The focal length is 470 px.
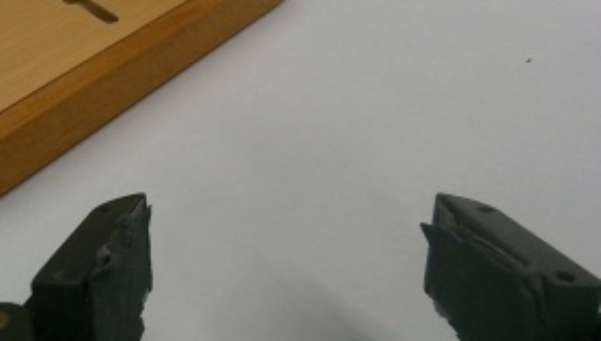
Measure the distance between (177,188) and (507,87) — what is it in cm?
13.5

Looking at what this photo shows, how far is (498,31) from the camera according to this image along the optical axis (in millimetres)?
219

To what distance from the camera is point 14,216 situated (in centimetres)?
13.6

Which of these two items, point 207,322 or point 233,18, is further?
point 233,18

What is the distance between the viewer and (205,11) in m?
0.176

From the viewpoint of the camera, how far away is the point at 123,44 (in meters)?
0.158

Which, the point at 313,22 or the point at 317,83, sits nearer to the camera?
the point at 317,83

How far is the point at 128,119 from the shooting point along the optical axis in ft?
0.538

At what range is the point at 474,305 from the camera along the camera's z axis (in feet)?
0.264

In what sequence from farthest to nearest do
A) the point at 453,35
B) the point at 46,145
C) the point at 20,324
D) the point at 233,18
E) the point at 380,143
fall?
the point at 453,35, the point at 233,18, the point at 380,143, the point at 46,145, the point at 20,324

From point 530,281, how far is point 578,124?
142 millimetres

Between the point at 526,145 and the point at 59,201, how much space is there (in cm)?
16.2

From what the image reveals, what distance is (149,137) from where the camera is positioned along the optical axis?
161 mm

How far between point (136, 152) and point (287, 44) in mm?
80

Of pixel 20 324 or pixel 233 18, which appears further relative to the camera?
pixel 233 18

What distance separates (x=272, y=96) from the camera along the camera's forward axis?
0.179 metres

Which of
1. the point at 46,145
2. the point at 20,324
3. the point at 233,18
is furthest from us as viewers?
the point at 233,18

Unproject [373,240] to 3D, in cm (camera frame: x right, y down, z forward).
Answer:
(2.2, 2.2, 14.6)

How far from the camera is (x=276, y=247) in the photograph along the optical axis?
140mm

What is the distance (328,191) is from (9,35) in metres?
0.121

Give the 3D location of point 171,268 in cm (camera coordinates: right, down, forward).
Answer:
(-3.8, 2.9, 13.2)

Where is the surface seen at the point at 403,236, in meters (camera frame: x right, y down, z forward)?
(0.031, 0.020, 0.148)

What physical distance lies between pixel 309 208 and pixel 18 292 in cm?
8.9
